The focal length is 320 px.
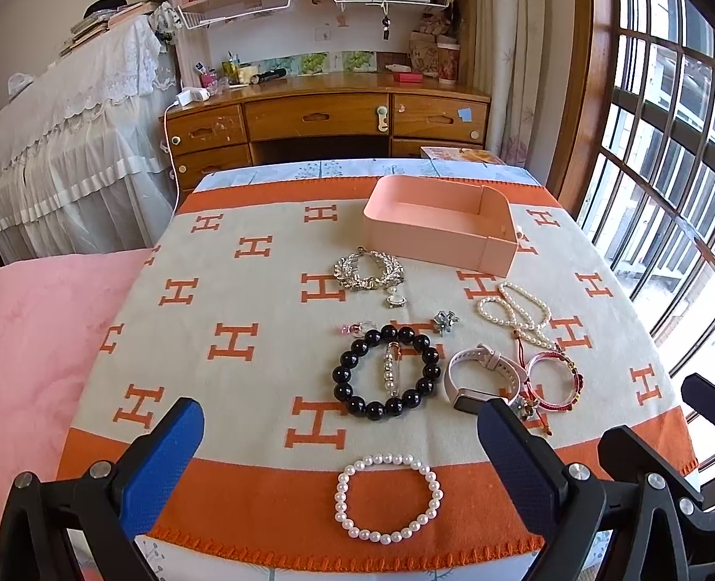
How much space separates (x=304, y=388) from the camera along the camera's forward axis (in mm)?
260

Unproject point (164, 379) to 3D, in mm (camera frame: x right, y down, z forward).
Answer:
(-184, 84, 261)

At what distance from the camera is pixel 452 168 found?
574 mm

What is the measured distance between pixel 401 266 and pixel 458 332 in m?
0.107

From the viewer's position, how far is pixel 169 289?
0.350m

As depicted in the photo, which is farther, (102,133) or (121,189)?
(121,189)

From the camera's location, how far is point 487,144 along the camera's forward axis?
3.329 feet

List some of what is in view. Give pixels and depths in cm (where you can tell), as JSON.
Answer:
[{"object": "pink watch", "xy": [483, 381], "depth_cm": 26.0}, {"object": "white pearl bracelet", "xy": [388, 497]}, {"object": "pearl strand", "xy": [516, 313]}, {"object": "black bead bracelet", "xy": [388, 371]}, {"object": "pink bed cover", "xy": [8, 352]}, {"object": "empty pink box", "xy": [440, 223]}]

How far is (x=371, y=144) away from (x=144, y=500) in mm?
1185

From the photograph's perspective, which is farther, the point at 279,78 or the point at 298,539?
the point at 279,78

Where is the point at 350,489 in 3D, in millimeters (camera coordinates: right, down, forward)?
(-3, 141, 199)

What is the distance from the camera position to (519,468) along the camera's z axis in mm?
75

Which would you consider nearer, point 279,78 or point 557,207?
point 557,207

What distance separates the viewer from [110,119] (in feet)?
2.766

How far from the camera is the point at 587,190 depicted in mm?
792

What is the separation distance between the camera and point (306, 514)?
0.607ft

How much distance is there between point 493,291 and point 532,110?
0.915 meters

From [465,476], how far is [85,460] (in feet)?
1.105
